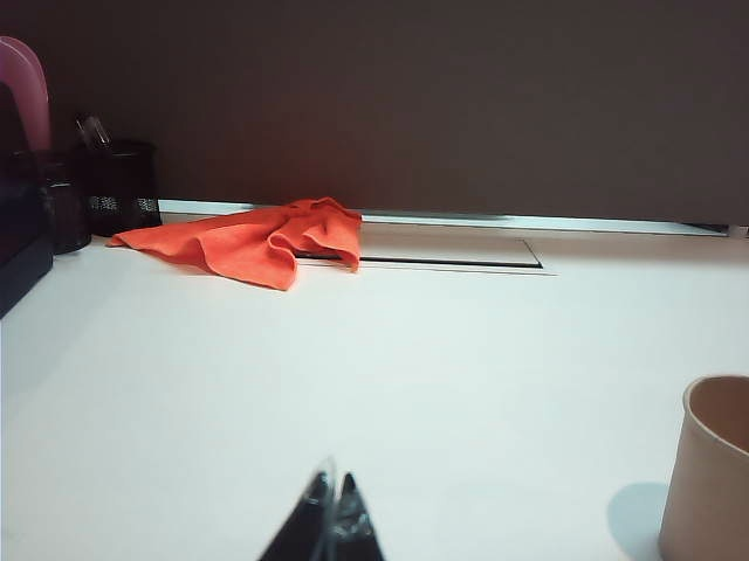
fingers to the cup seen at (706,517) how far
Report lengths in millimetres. ~227 millimetres
